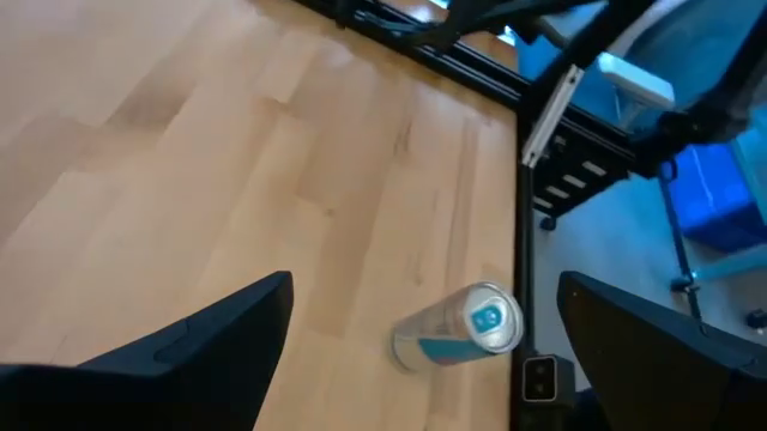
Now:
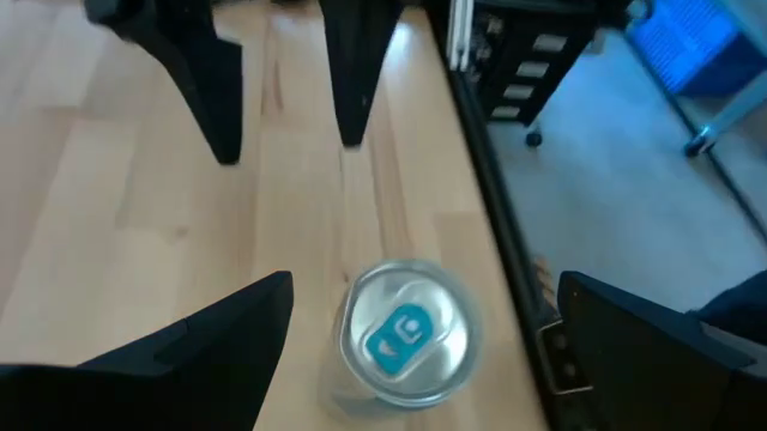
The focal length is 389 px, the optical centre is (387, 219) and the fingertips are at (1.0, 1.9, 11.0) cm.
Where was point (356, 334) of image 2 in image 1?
[469, 310]
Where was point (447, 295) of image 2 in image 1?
[509, 309]
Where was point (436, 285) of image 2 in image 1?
[505, 302]
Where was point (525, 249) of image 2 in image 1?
[531, 309]
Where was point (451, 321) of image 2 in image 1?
[505, 322]
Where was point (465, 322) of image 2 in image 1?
[514, 325]
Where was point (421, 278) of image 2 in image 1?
[499, 296]
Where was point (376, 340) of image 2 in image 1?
[476, 316]
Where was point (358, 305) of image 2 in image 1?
[472, 297]
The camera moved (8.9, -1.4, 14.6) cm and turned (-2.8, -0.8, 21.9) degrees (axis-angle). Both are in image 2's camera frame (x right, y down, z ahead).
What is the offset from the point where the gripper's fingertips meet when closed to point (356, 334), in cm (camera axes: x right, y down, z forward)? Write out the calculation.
Same point in image 1: (469, 310)
Lens distortion: small
Corrected for the turn = (469, 310) rotated by (2.8, 0.8, -21.9) degrees = (498, 253)
Shift in x = 498 - 356 = 142 px
Pixels from centre = 498 - 387 = 111 px
Depth = (focal length · move right - pixels from centre · move ahead) / shift = (389 · 8.9 - 111 · 14.6) / 142 = (3462.1 - 1620.6) / 142 = 1841.5 / 142 = 13.0 cm
Right of the camera = (x - centre x) · depth / focal length = (356 - 387) · 13.0 / 389 = -1.0 cm
Down from the camera = (y - centre y) · depth / focal length = (334 - 219) · 13.0 / 389 = 3.8 cm
From the fingertips = (right, down, depth) - fingertips = (-1.0, 3.8, 13.0) - (1.0, 1.9, 11.0) = (-2.0, 1.9, 2.0) cm
Between the fingers? no
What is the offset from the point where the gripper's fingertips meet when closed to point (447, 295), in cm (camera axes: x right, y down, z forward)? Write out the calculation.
Same point in image 1: (509, 309)
Lens distortion: small
Corrected for the turn = (509, 309) rotated by (2.8, 0.8, -21.9) degrees = (535, 237)
Shift in x = 535 - 447 = 88 px
Pixels from centre = 535 - 387 = 148 px
Depth = (focal length · move right - pixels from centre · move ahead) / shift = (389 · 8.9 - 148 · 14.6) / 88 = (3462.1 - 2160.8) / 88 = 1301.3 / 88 = 14.8 cm
Right of the camera = (x - centre x) · depth / focal length = (447 - 387) · 14.8 / 389 = 2.3 cm
Down from the camera = (y - centre y) · depth / focal length = (295 - 219) · 14.8 / 389 = 2.9 cm
From the fingertips = (right, down, depth) - fingertips = (2.3, 2.9, 14.8) - (1.0, 1.9, 11.0) = (1.3, 1.0, 3.8) cm
Between the fingers? no
